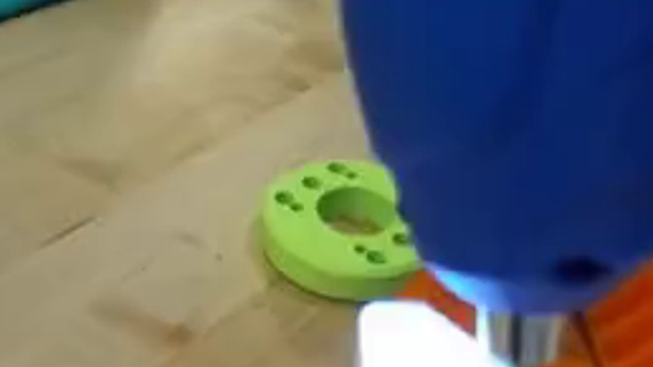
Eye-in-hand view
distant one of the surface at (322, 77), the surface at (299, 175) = the surface at (322, 77)
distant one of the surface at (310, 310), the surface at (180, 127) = the surface at (180, 127)
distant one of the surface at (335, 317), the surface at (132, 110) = the surface at (132, 110)
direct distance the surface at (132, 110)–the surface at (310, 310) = 17 centimetres
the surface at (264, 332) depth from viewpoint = 38 centimetres
